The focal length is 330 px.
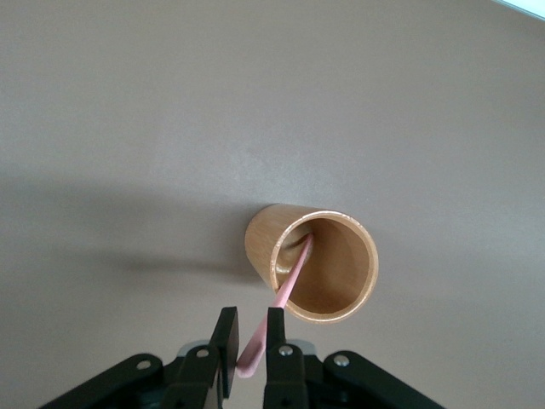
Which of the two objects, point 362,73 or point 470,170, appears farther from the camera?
point 470,170

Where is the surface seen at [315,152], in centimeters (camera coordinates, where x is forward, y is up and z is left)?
(34.7, 5.6, -4.3)

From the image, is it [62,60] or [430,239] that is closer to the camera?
[62,60]

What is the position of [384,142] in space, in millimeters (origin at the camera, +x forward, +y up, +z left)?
(362, 70, -121)

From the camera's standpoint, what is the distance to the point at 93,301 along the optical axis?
30.9 centimetres

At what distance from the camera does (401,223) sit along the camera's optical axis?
1.218ft

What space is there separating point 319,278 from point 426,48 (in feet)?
0.929

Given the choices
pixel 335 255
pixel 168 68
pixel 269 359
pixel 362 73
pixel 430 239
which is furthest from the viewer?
pixel 430 239

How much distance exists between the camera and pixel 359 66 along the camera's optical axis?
1.156ft

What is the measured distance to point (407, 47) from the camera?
0.363 m

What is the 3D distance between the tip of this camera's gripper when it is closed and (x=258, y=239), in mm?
109

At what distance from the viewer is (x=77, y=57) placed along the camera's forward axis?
297 millimetres

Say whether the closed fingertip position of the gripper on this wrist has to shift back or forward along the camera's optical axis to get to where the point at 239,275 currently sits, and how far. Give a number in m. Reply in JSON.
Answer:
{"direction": "forward", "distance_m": 0.172}

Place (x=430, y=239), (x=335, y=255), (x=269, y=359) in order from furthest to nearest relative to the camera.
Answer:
(x=430, y=239) > (x=335, y=255) > (x=269, y=359)

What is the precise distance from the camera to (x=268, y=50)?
332 mm

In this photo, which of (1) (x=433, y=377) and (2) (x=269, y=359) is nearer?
(2) (x=269, y=359)

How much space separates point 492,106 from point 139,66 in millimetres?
395

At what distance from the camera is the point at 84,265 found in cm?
30.6

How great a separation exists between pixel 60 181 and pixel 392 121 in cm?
34.1

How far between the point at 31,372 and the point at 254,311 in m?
0.211

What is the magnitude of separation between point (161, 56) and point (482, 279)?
1.434 feet

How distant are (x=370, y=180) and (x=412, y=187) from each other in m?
0.052

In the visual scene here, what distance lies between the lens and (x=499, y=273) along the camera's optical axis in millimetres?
402

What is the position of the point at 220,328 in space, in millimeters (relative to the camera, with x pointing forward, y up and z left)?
(138, -51, 23)

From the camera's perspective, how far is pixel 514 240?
1.328 ft

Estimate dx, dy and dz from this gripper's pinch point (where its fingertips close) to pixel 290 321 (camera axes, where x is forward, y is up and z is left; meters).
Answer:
(0.186, -0.063, -0.028)

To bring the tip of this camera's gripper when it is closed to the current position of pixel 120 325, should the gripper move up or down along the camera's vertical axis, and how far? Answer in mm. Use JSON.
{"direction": "down", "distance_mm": 56}
